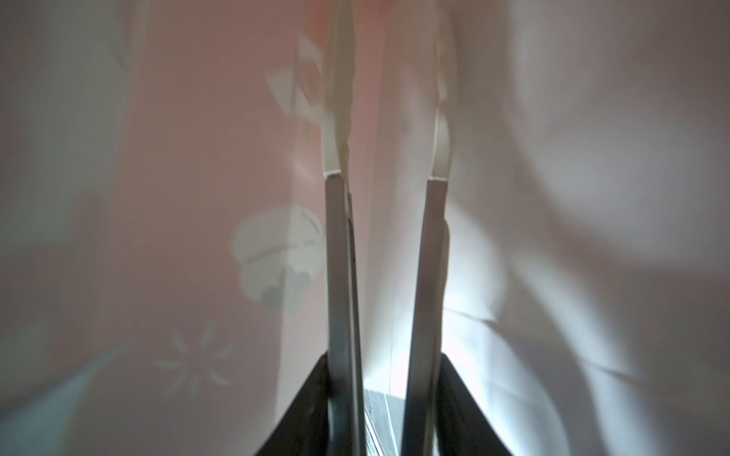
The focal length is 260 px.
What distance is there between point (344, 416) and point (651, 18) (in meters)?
0.143

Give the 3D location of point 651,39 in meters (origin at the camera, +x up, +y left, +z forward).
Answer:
(0.050, -0.079, 0.074)

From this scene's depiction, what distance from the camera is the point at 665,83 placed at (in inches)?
2.87

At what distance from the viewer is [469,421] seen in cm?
6.4

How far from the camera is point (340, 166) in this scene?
0.105 metres

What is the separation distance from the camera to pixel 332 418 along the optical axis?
0.253 ft

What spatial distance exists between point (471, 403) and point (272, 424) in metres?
0.231

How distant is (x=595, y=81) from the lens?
0.276 ft

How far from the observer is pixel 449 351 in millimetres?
182

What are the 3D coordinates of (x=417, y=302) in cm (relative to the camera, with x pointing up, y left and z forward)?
(-2.6, -1.2, 8.8)

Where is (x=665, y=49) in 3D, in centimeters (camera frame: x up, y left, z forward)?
(4.6, -8.1, 7.3)

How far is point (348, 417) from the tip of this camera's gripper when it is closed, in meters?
0.021

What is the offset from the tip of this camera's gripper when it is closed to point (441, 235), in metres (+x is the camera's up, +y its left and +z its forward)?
(0.046, -0.023, -0.001)

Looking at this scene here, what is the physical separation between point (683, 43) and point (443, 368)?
11.2 cm

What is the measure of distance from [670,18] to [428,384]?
0.398 feet

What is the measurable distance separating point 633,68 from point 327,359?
130 mm

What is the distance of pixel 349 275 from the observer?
3.53 inches

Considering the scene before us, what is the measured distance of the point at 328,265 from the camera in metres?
0.092

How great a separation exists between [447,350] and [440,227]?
12.5cm

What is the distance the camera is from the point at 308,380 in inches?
3.03
